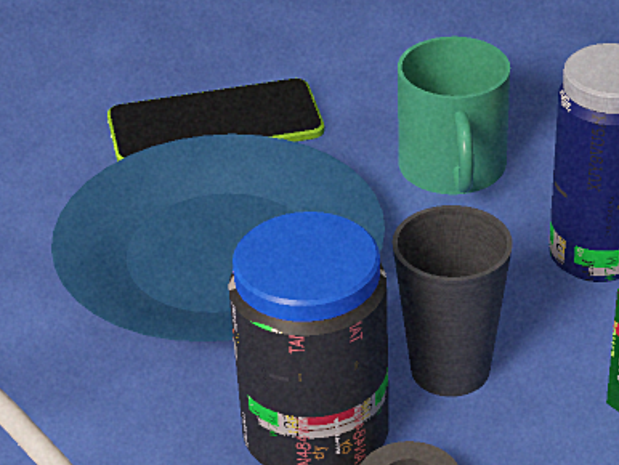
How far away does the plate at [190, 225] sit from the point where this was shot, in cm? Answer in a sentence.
The estimated depth of the plate at [190, 225] from the camera is 116.8cm.
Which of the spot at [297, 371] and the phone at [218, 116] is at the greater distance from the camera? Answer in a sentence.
Comparing the spot at [297, 371] with the phone at [218, 116], the object at greater depth is the phone at [218, 116].
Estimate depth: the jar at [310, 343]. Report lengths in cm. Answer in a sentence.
Along the camera's viewing axis, the jar at [310, 343] is 91.0cm out.
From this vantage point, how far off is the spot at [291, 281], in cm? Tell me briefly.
The spot at [291, 281] lies at roughly 91.1cm from the camera.
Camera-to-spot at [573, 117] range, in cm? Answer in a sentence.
The spot at [573, 117] has a depth from the camera of 103.6cm.
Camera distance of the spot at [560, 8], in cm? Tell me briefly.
The camera is separated from the spot at [560, 8] by 137.7cm.
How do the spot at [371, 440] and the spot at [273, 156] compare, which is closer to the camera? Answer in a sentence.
Between the spot at [371, 440] and the spot at [273, 156], the lens is nearest to the spot at [371, 440].
